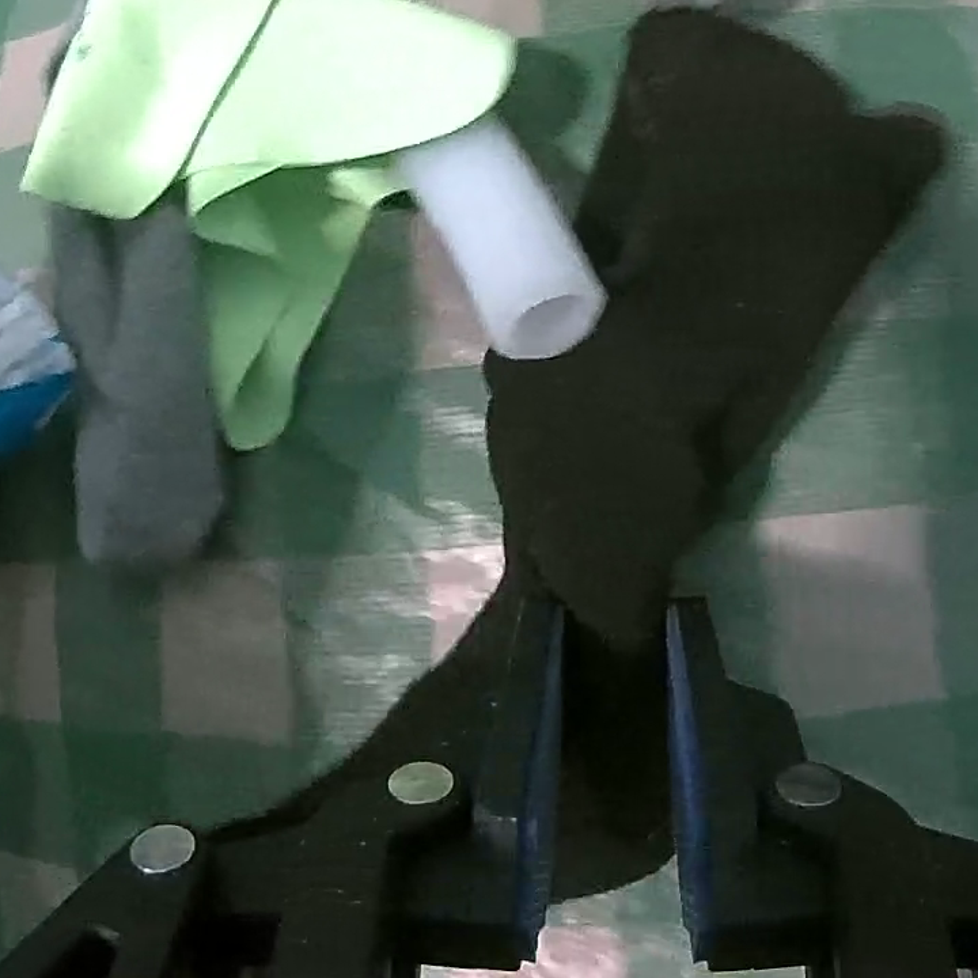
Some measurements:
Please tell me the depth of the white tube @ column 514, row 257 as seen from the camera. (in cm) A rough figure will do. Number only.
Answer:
14
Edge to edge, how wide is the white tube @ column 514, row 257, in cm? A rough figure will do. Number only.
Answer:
2
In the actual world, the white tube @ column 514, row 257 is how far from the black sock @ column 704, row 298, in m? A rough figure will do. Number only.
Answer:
0.03
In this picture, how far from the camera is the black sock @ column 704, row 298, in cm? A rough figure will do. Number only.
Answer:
14
